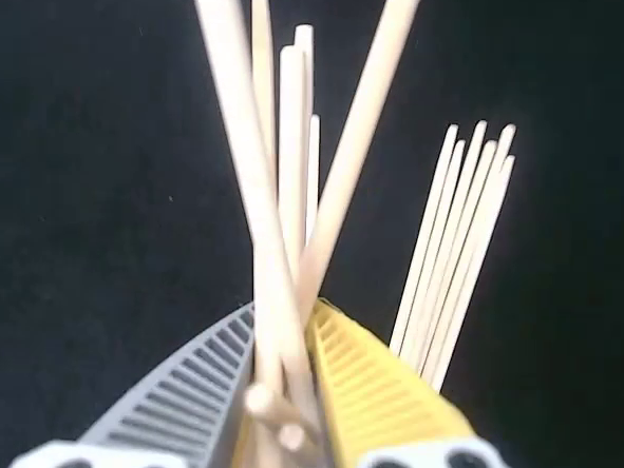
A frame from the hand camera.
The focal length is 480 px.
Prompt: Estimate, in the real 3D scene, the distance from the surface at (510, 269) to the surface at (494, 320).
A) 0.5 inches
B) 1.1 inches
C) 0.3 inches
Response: B

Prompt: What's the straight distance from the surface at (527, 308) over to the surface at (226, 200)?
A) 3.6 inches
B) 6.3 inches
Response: B

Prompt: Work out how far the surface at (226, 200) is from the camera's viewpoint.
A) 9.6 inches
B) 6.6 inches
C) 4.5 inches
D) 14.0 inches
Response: A

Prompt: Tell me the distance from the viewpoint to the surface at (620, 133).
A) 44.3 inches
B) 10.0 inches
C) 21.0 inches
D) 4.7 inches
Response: B

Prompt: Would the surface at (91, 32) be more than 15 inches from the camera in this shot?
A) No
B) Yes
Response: A

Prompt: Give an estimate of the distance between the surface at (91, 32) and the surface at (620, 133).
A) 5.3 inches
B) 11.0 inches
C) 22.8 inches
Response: B

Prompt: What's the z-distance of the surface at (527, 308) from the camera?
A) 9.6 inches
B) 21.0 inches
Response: A

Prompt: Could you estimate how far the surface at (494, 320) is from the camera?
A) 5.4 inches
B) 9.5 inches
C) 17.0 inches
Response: B

